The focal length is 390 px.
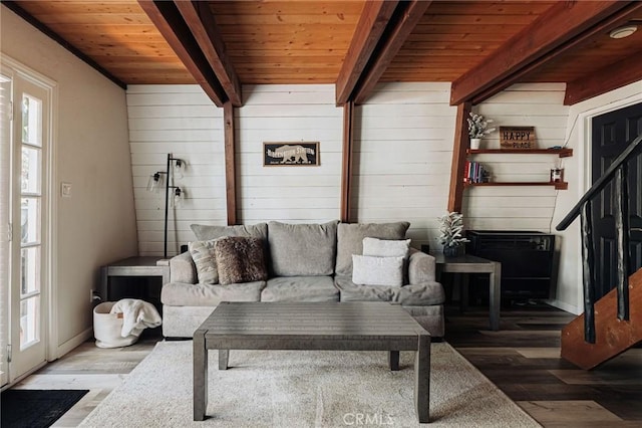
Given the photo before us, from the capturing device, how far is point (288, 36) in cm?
285

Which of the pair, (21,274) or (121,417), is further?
(21,274)

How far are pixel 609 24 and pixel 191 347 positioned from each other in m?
3.45

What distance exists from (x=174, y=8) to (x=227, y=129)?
171cm

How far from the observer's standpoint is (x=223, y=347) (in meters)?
1.96

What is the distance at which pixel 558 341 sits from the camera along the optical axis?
125 inches

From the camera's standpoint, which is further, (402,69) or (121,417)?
(402,69)

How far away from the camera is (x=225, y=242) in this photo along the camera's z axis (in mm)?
3342

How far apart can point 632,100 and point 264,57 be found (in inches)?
124

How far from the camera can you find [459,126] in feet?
12.9

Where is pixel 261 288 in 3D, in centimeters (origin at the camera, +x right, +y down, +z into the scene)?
(-49, 61, 317)

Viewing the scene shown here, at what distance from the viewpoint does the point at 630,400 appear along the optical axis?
220 cm

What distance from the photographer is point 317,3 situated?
7.86ft

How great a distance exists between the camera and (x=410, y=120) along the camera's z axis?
13.1 feet

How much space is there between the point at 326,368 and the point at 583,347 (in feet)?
5.72

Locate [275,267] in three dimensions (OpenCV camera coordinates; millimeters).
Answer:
(-431, 507, 3668)

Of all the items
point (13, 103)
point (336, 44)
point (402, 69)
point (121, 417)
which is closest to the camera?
point (121, 417)

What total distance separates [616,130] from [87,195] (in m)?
4.62

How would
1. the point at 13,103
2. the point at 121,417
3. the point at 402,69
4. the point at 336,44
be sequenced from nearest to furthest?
the point at 121,417
the point at 13,103
the point at 336,44
the point at 402,69

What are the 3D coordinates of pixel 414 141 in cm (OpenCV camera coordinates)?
(98, -76, 404)

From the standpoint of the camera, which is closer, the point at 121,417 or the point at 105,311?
the point at 121,417

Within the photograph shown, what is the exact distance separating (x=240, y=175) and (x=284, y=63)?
1.25 m

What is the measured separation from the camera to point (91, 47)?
3.02 metres
